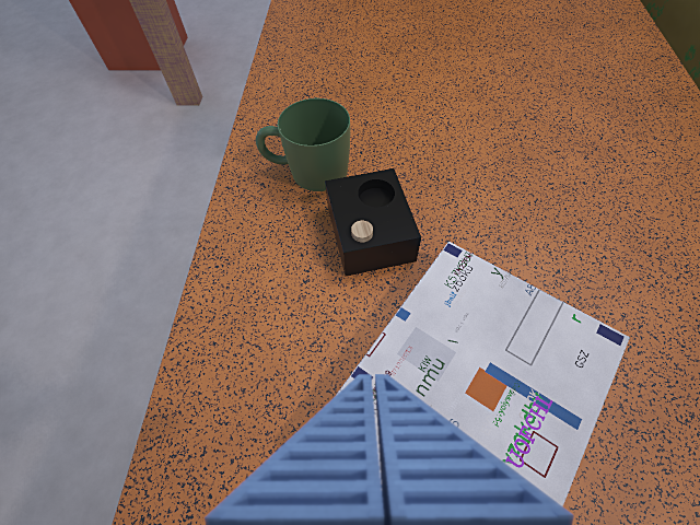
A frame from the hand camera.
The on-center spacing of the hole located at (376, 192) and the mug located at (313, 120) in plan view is 9.6 centimeters.
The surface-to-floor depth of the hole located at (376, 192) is 1.3 centimeters.
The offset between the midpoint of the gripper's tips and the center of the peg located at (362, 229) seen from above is 19.1 centimeters.
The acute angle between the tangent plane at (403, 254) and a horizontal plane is 90 deg.
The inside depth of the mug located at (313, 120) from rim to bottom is 6.7 centimeters.
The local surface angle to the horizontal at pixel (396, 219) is 0 deg.
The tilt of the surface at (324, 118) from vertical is 3 deg.
